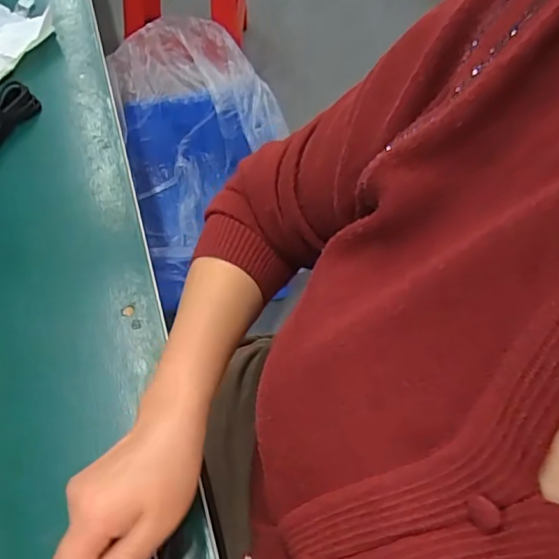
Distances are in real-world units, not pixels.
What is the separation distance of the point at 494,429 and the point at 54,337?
13.78 inches

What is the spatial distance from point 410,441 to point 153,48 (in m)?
1.531

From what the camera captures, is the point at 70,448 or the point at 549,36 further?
the point at 70,448

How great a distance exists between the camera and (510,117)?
235 mm

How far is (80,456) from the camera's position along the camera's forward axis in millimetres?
372

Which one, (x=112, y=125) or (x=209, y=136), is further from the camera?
(x=209, y=136)

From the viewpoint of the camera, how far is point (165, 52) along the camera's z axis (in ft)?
5.018

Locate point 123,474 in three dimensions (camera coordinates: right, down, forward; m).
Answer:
(-0.089, 0.112, 0.271)

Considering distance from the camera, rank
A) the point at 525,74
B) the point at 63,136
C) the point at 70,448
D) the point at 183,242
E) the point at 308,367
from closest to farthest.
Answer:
the point at 525,74 → the point at 308,367 → the point at 70,448 → the point at 63,136 → the point at 183,242

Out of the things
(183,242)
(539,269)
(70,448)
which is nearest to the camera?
(539,269)

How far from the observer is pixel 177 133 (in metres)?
1.497

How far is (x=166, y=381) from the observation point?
1.051 feet

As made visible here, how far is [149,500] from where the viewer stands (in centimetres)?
26.9

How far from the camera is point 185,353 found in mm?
336

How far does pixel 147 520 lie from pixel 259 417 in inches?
3.39

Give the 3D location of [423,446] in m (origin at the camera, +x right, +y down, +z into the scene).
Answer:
(0.055, 0.070, 0.223)

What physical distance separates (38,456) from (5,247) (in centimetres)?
21.6

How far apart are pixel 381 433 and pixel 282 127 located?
1234 millimetres

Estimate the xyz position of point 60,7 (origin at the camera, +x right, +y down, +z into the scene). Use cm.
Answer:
(-31.4, -38.0, 71.7)

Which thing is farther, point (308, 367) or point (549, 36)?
point (308, 367)

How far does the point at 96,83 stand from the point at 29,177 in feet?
0.529

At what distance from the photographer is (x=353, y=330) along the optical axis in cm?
24.8

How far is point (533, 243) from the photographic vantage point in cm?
20.9
